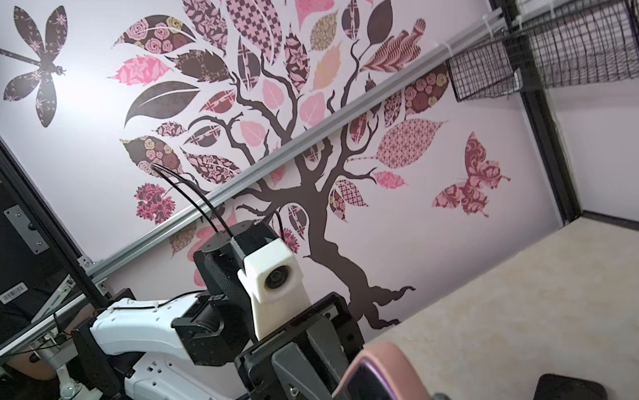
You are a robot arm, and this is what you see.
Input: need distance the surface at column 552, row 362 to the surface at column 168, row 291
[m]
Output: 0.73 m
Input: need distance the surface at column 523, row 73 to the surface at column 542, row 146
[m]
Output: 0.24 m
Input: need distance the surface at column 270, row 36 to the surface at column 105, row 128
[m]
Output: 0.38 m
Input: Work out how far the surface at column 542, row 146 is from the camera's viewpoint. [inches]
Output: 32 in
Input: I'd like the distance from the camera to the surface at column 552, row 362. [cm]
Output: 51 cm
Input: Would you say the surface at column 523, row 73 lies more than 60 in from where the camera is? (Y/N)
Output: N
